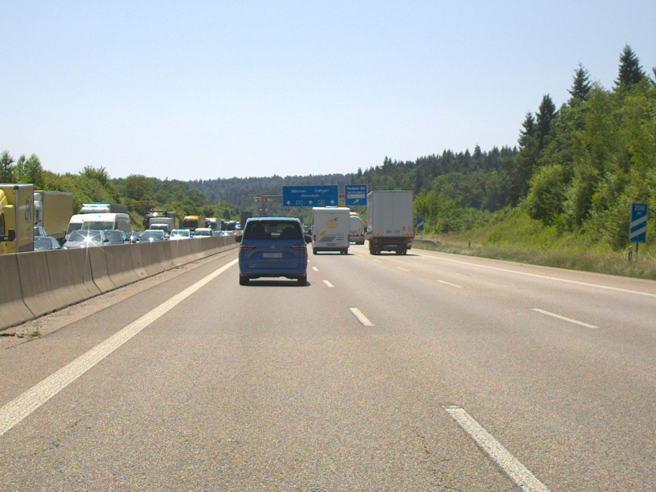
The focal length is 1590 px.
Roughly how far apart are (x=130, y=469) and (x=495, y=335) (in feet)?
42.7

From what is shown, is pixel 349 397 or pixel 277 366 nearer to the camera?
pixel 349 397

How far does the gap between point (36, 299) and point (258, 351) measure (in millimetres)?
8586

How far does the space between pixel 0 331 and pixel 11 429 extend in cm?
1090

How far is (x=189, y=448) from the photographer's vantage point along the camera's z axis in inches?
426

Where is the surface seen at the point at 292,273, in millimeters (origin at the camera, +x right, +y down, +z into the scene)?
(-949, 721, 42788)

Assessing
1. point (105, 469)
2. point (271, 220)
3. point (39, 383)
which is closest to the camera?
point (105, 469)

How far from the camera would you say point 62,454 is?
10.6 metres

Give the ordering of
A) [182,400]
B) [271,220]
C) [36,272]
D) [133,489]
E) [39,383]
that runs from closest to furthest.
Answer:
[133,489] < [182,400] < [39,383] < [36,272] < [271,220]

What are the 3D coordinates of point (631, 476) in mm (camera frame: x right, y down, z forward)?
(1853, 1401, 9786)

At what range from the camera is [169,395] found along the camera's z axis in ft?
46.9

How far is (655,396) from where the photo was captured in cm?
1439

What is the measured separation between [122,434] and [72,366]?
576 cm

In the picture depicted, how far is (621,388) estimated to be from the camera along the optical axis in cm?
1506

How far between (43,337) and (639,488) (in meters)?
13.7

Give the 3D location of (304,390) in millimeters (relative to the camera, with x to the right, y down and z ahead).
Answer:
(-220, 1332, 14747)

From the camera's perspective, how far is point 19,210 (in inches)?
1716

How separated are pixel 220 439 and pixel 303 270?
101ft

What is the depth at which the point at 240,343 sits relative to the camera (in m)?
20.6

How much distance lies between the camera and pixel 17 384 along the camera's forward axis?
15163 mm

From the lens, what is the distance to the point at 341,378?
16064 millimetres

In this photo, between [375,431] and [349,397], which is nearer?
[375,431]

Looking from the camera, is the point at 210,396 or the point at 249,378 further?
the point at 249,378
